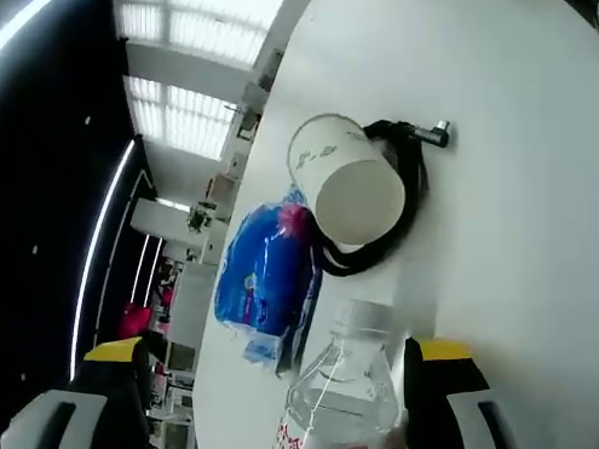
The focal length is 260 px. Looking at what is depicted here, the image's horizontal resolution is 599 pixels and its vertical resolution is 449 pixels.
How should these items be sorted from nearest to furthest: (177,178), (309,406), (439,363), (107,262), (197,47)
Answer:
(439,363) < (309,406) < (197,47) < (107,262) < (177,178)

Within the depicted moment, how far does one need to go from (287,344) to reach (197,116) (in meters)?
3.704

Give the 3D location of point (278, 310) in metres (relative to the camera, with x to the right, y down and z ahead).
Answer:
(-0.019, 0.082, 0.235)

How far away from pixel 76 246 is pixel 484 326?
4444mm

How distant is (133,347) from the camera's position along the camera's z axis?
8.0 cm

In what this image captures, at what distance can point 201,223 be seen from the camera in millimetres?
3464

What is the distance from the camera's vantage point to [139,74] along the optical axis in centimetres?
240.6

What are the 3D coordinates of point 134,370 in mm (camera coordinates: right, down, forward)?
(-57, 52, 65)

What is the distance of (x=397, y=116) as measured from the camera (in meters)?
0.206

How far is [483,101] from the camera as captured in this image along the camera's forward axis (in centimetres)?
11.8

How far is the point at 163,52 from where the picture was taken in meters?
2.101

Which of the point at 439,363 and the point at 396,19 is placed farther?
the point at 396,19

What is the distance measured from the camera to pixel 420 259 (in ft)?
0.493

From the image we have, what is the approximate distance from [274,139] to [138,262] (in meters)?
5.103

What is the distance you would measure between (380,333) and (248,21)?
2.559 metres

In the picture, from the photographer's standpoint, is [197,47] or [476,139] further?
[197,47]

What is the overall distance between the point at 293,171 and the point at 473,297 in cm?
15.1

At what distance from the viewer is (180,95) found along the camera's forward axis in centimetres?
280.7

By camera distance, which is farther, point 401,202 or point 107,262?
point 107,262

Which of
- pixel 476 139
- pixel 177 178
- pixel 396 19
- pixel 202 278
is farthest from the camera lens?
pixel 177 178

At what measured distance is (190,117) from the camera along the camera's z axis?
3250 millimetres

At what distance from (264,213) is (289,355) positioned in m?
0.152

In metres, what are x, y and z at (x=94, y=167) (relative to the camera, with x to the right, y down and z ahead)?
(-3.090, -0.876, 2.906)
